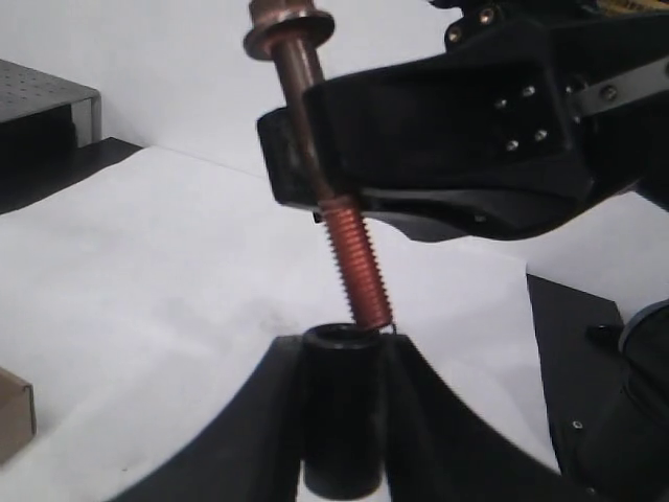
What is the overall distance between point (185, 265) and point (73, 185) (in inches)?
8.07

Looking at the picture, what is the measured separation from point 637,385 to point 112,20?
710mm

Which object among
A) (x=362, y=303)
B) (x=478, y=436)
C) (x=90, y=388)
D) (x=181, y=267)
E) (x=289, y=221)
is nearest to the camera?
(x=478, y=436)

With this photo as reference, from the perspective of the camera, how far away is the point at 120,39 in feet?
2.264

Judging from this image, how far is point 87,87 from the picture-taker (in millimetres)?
743

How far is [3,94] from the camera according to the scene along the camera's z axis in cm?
66.6

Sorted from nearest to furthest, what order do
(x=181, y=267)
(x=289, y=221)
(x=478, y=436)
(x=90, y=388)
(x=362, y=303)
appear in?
(x=478, y=436)
(x=362, y=303)
(x=90, y=388)
(x=181, y=267)
(x=289, y=221)

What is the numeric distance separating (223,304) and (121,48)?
405 millimetres

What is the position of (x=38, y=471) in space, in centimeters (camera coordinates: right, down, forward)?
(-19.5, 15.9, 34.1)

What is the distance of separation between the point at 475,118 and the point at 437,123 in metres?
0.012

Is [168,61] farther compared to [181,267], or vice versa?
[168,61]

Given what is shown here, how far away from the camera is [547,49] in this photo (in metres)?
0.151

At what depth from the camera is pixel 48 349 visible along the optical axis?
0.426m

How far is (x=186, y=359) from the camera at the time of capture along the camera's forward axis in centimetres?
44.8

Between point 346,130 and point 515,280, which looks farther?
point 515,280

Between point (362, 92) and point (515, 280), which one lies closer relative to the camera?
point (362, 92)

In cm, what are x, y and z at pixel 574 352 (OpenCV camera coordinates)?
(27.0, 14.0, 58.8)

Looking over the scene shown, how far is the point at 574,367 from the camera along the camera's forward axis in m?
0.565

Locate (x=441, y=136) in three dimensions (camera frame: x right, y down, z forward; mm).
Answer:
(31, -27, 150)

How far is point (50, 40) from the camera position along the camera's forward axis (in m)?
0.723

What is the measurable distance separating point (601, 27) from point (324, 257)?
0.482 meters

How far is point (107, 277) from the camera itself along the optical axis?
20.08 inches

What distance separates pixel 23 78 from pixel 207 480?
81.4 cm
